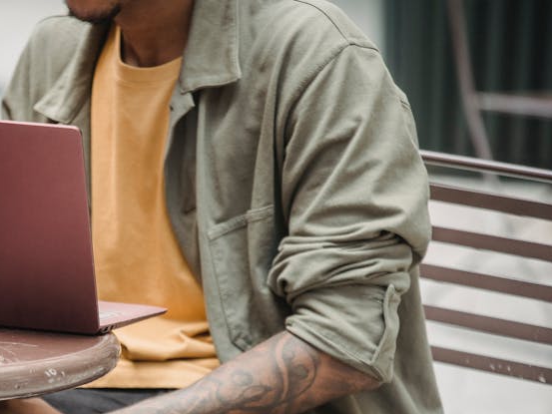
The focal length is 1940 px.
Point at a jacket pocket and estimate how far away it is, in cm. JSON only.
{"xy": [245, 273], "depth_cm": 207.3}
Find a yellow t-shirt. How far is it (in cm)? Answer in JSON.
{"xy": [142, 228], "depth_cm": 217.4}
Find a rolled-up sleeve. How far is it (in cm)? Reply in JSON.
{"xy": [349, 209], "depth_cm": 194.9}
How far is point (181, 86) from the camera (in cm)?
209.0
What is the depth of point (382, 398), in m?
2.053
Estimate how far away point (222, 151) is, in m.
2.070
